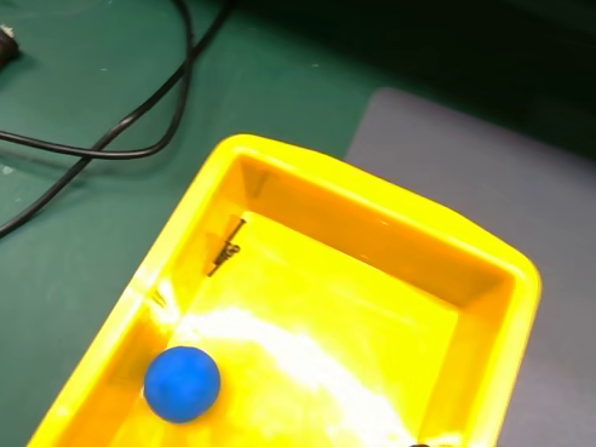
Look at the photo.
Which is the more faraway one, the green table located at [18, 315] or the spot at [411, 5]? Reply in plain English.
The spot at [411, 5], I'd say.

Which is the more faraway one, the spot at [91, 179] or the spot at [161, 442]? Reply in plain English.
The spot at [91, 179], I'd say.

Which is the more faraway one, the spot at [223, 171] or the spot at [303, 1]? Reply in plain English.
The spot at [303, 1], I'd say.

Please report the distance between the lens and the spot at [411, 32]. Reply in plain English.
The spot at [411, 32] sits about 27.9 centimeters away.

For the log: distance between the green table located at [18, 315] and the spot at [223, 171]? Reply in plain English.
I get 12.3 centimeters.

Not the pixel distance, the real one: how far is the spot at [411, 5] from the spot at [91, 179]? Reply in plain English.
The distance is about 22.9 centimeters.

